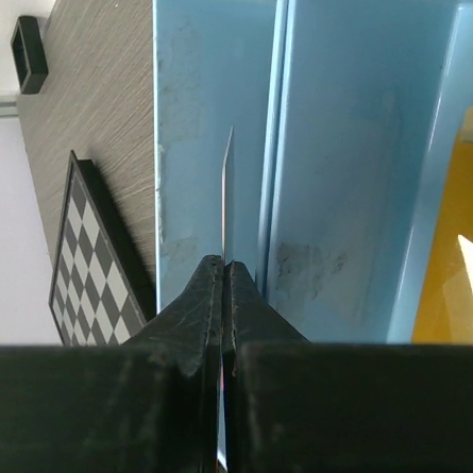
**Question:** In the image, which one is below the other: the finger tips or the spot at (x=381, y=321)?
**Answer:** the spot at (x=381, y=321)

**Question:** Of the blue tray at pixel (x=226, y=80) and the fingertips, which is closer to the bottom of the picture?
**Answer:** the fingertips

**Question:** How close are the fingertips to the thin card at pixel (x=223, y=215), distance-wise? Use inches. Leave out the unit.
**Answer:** 2

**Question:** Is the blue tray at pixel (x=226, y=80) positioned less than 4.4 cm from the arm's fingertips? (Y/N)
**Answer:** N

